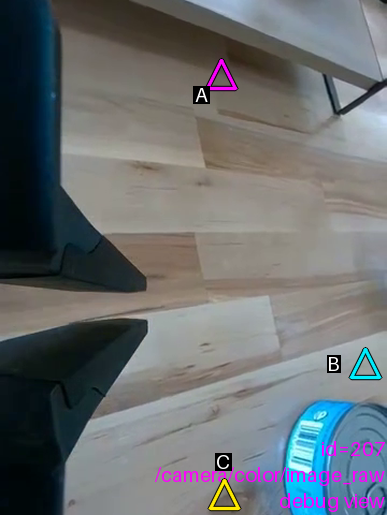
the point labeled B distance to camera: 10.4 inches
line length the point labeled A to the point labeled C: 10.8 inches
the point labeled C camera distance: 6.9 inches
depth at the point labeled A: 10.4 inches
